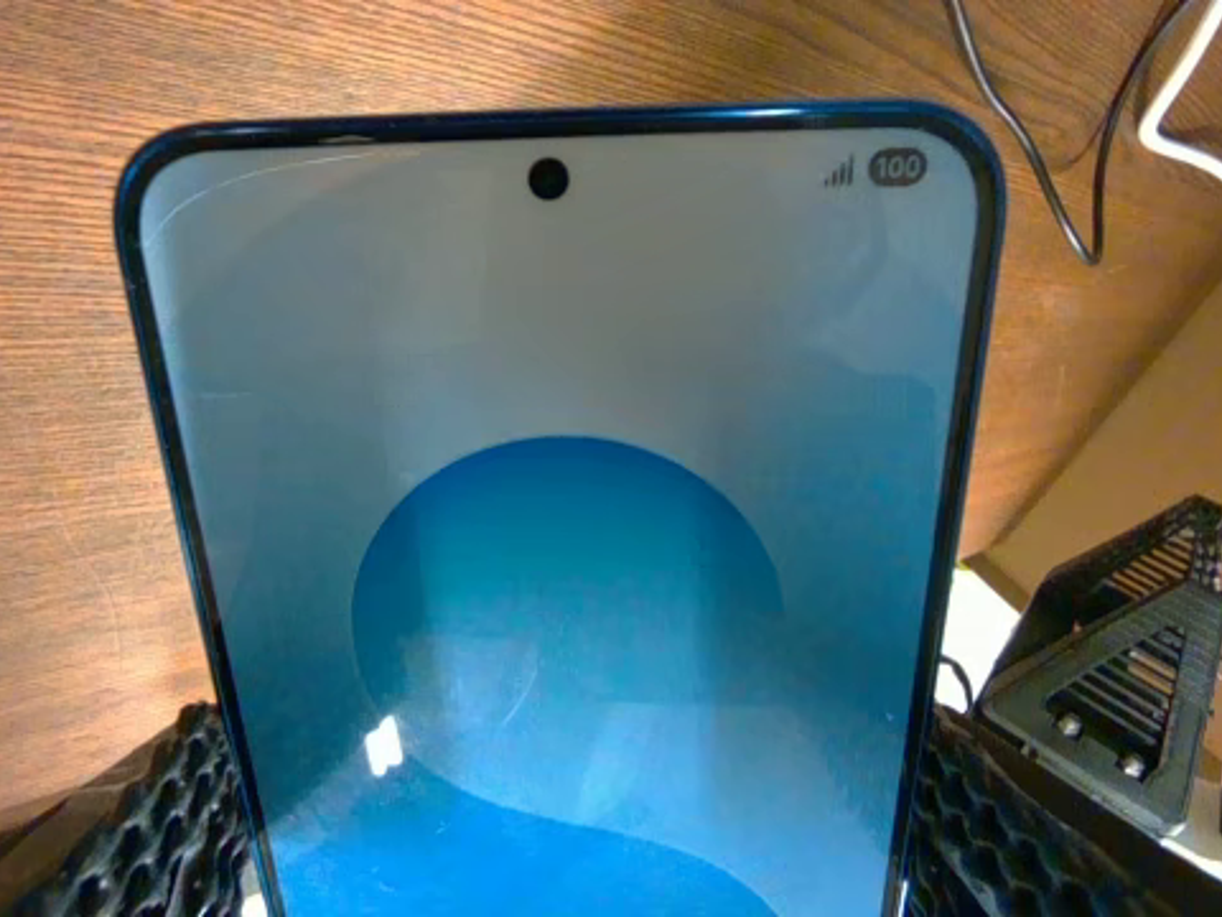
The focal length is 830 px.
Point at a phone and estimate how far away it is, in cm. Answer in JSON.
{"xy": [563, 347], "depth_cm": 7.5}
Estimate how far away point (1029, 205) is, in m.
0.420
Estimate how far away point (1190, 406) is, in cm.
73.8
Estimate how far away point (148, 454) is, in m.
0.225
